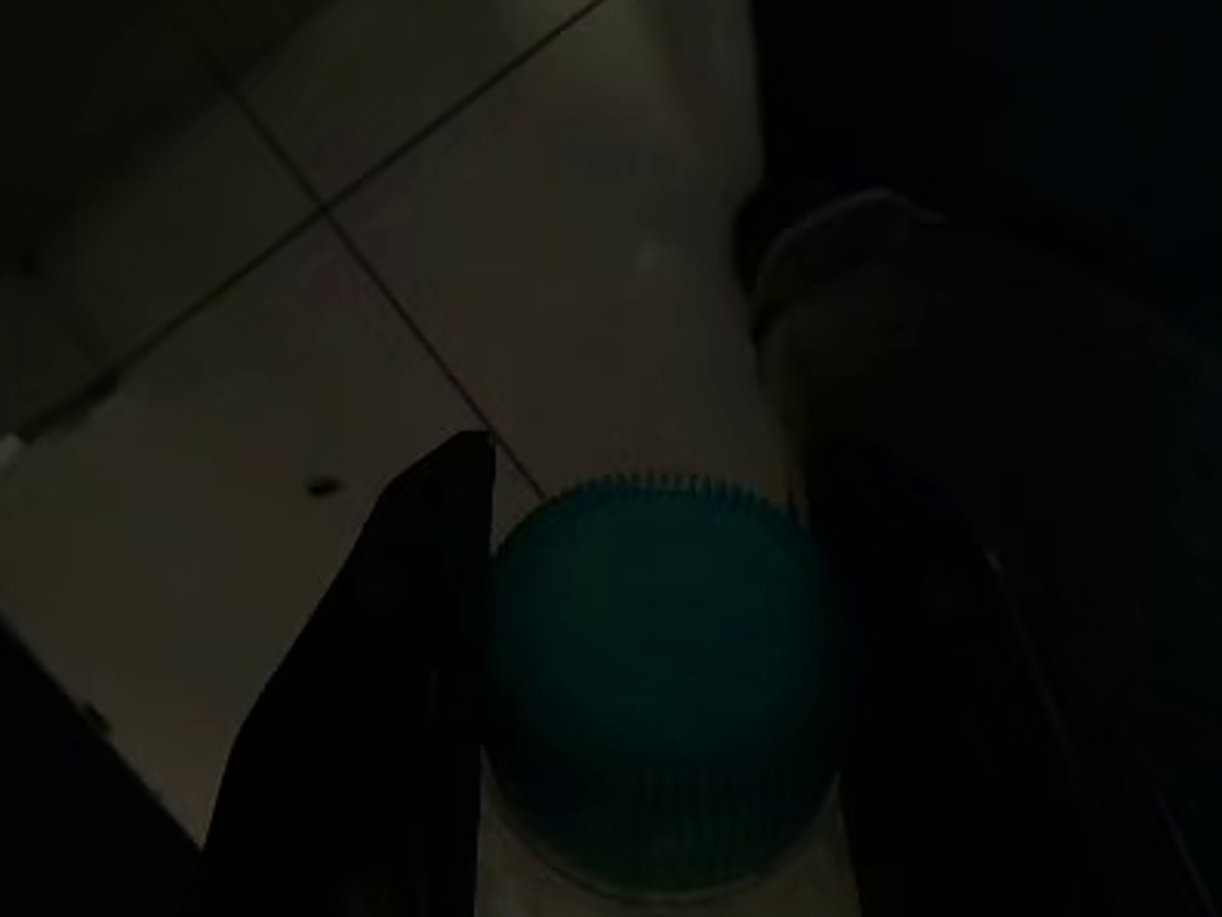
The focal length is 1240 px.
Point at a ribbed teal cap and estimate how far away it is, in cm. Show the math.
Position in the image: (660, 610)
Edges: (661, 481), (661, 893)
Size in pixels = 893 − 481 = 412 px
Real size ≈ 3.0 cm
Distance from the camera = focal length × real size / size in pixels = 1240 × 3.0 / 412 = 9.0 cm
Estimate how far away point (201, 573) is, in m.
0.663
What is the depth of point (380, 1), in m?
0.582
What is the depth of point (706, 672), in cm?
8.5
